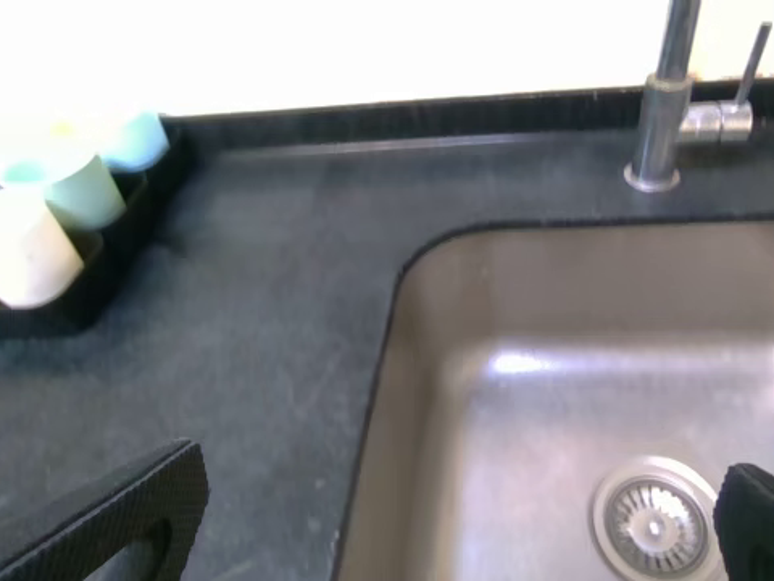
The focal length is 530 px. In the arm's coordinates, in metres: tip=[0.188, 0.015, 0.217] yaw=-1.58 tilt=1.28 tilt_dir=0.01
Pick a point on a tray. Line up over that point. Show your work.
Tray: pixel (100, 267)
Spot straight below the gripper: below the image
Offset right in the image ≈ -0.318 m
Offset up in the image ≈ 0.223 m
Image right, in the arm's axes = (cos(yaw), sin(yaw)) = (cos(-1.58), sin(-1.58)) = (-0.009, -1.000)
Image up, in the arm's axes = (-sin(yaw), cos(yaw)) = (1.000, -0.009)
Move = offset right × image right + offset up × image up = -0.318 × (-0.009, -1.000) + 0.223 × (1.000, -0.009) = (0.226, 0.316) m
Target = tip + move = (0.188, 0.015) + (0.226, 0.316) = (0.414, 0.331) m
Length of the move = √(0.226² + 0.316²) = 0.388 m
Lined up to begin with (within 0.02 m)? 0.388 ≥ 0.02, so no
